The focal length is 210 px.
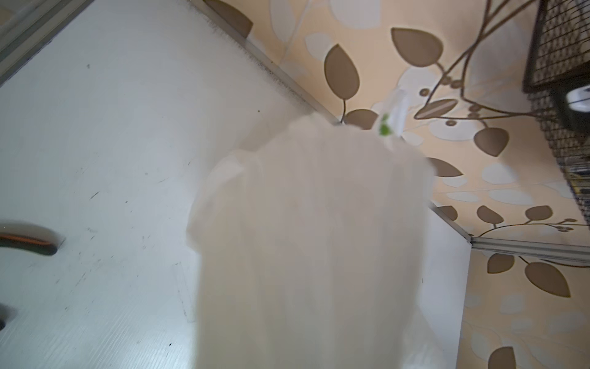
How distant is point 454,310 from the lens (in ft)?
2.050

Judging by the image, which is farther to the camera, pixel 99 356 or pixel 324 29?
pixel 324 29

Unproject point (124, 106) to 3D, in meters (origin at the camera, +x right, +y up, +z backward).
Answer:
(-0.256, 0.110, -0.310)

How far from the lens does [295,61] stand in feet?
1.395

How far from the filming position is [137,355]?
28.6cm

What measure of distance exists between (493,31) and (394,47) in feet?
0.384

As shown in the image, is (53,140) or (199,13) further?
(199,13)

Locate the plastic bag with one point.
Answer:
(312, 239)

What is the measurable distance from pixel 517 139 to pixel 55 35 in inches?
29.55

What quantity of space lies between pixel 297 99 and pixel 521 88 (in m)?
0.363

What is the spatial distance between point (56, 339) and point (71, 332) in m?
0.014

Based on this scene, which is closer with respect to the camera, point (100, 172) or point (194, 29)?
point (100, 172)

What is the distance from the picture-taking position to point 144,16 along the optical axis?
0.335m

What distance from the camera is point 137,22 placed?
1.083 feet

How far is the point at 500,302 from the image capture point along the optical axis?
637 mm

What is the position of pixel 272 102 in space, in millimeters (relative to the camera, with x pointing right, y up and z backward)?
(-43, 157, -422)

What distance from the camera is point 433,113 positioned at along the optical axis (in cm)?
39.6

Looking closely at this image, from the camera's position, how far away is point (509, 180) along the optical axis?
1.503 feet
